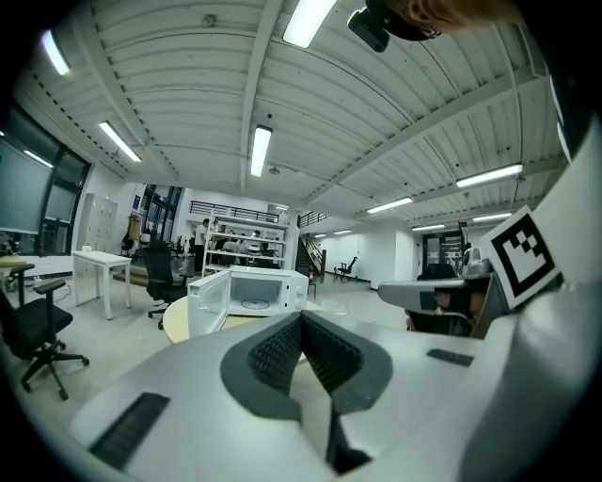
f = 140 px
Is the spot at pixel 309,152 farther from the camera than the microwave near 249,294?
Yep.
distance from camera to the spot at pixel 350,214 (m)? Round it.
4.86 metres.
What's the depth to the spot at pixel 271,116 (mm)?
1526 millimetres or so.
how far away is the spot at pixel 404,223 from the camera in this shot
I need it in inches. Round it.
Roughly 185 inches from the viewpoint.
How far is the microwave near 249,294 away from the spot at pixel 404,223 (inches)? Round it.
I get 230 inches.
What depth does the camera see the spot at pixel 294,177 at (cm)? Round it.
313 centimetres or so.
